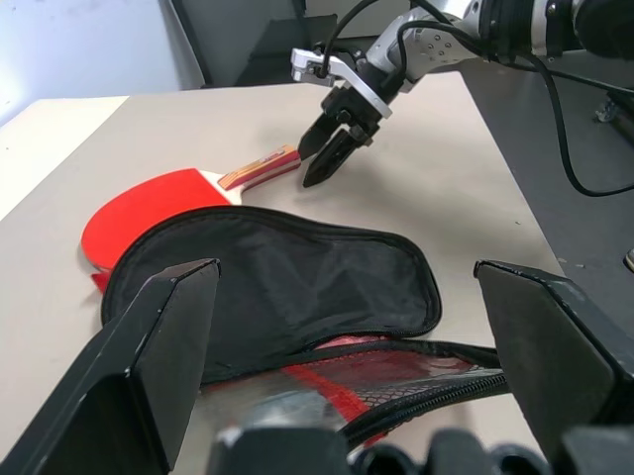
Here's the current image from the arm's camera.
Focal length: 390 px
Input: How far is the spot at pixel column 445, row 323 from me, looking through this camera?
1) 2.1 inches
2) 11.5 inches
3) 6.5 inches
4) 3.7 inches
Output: 2)
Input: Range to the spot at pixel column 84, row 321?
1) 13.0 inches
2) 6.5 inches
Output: 1)
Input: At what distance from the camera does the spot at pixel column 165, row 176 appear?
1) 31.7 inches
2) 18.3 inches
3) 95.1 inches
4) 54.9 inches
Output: 2)
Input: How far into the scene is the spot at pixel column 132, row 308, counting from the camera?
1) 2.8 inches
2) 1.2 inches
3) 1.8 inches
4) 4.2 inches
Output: 1)
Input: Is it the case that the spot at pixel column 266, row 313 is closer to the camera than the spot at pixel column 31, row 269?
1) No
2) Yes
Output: 2)
